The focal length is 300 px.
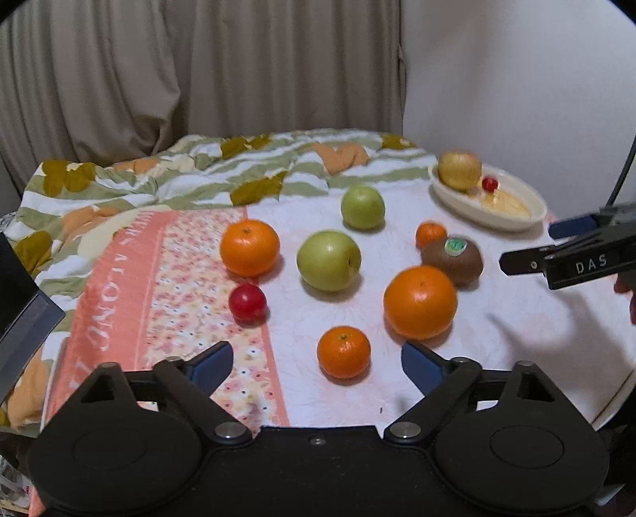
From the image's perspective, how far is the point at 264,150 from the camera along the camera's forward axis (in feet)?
3.54

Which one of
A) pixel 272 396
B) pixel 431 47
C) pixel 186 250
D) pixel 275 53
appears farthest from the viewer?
pixel 275 53

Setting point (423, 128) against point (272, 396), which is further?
point (423, 128)

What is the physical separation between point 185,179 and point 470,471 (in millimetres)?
971

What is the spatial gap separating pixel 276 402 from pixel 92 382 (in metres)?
0.14

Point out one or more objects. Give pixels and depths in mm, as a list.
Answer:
- bigger orange (419, 301): 204 mm
- cloth (536, 330): 225 mm
- small mandarin (343, 352): 191 mm
- green apple (329, 261): 241 mm
- rumpled quilt (239, 159): 990 mm
- small red fruit (247, 302): 232 mm

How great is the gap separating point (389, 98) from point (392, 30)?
1.282ft

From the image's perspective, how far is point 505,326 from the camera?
233 mm

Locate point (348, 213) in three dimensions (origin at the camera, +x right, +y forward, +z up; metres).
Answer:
(0.033, 0.328, 0.072)

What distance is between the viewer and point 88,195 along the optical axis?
735mm

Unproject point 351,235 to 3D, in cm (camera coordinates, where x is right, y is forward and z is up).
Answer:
(3.7, 33.5, 4.8)

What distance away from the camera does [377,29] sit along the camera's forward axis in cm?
109.0

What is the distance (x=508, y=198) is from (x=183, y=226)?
508 millimetres

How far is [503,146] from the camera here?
0.85m

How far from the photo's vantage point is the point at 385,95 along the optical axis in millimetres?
1339

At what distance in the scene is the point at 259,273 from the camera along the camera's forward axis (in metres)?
0.27

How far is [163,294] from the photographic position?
10.42 inches

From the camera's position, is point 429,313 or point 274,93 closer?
point 429,313
